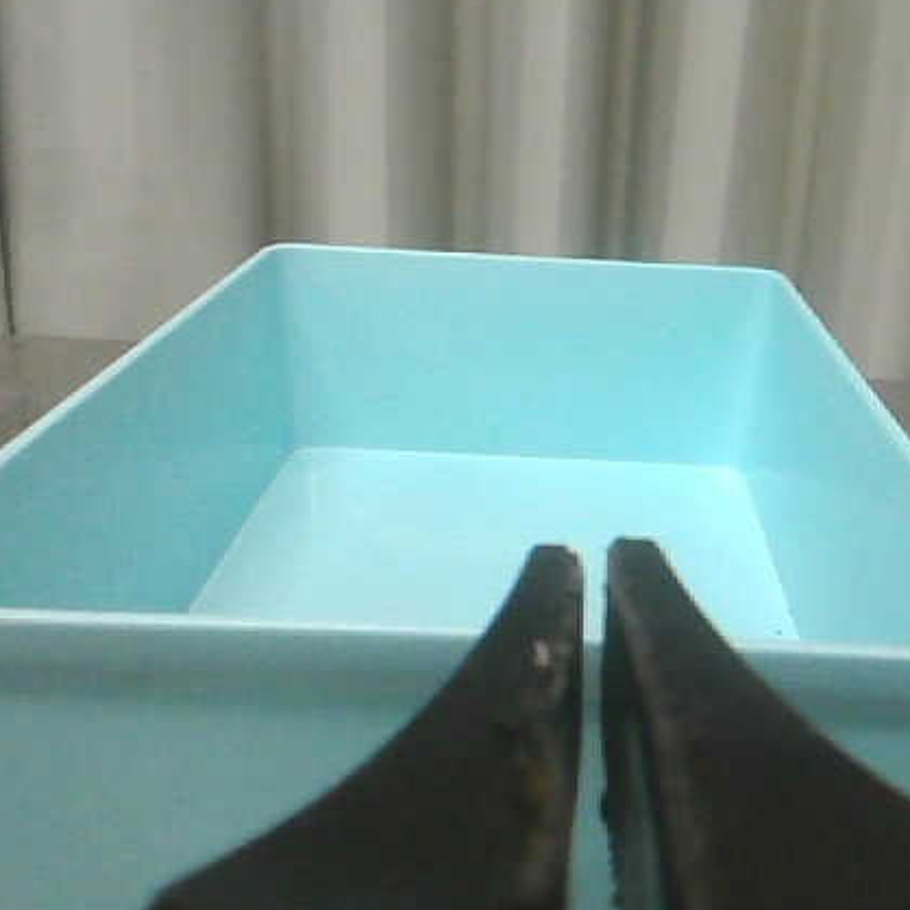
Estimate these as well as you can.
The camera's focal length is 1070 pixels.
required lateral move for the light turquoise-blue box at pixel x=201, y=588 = Left.
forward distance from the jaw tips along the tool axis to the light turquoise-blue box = 24 cm.
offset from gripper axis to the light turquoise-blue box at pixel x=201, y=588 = Left 14 cm / down 14 cm.
